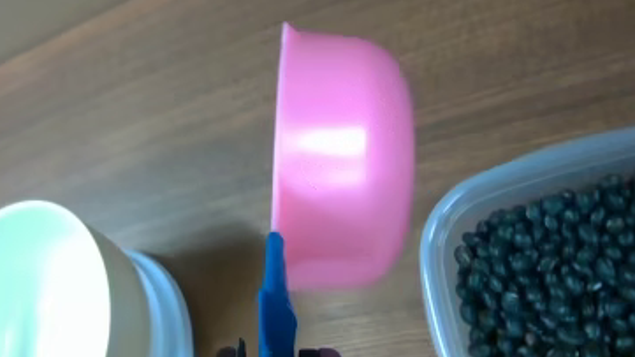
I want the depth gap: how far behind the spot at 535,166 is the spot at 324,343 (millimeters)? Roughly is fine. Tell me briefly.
The gap is 89 mm.
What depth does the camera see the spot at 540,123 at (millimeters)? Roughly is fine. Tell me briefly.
Its depth is about 345 mm.
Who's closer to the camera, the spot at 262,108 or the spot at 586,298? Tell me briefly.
It's the spot at 586,298.
